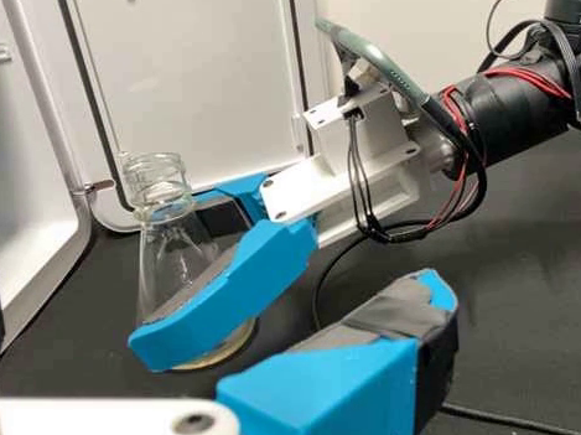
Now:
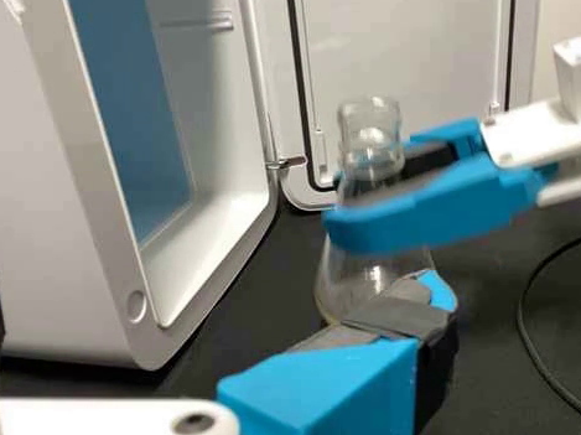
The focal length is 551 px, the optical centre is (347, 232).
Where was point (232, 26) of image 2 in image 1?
[10, 58]
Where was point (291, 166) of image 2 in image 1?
[99, 190]
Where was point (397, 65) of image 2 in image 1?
[194, 85]
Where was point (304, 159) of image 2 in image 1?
[112, 182]
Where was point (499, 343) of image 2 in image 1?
[292, 328]
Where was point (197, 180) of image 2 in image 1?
out of view
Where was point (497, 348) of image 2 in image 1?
[289, 333]
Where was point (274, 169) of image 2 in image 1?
[81, 194]
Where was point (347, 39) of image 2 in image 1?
[138, 63]
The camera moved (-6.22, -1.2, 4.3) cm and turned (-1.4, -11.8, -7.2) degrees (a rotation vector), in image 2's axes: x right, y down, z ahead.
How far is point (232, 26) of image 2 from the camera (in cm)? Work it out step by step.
Same point in image 1: (10, 58)
Lens distortion: too large to triangulate
Depth: about 46.2 cm
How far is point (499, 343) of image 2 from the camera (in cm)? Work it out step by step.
Same point in image 1: (292, 328)
Lens distortion: small
Without the rotation = (292, 328) rotated by (1.4, 11.8, 7.2) degrees = (395, 314)
Disparity in x = 395 - 499 = -104 px
Pixels from centre = 395 - 347 = 48 px
Depth = (focal length * move right - pixels from centre * move ahead) / disparity = (551 * (-6.22) - 48 * 4.3) / (-104) = (-3427.22 - 206.4) / (-104) = -3633.62 / (-104) = 34.9 cm
